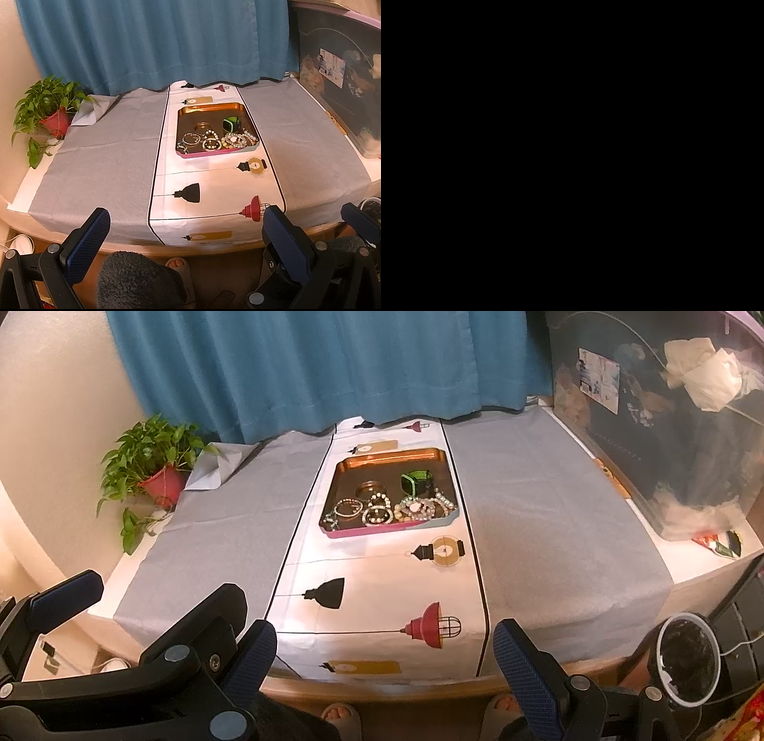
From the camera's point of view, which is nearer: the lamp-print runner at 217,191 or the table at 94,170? the lamp-print runner
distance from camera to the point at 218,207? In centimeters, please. around 40.6 centimetres
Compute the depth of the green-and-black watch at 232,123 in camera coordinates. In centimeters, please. around 55.1 centimetres
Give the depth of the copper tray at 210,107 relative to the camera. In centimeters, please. around 69.2 centimetres
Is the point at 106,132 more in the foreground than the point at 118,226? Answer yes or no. no
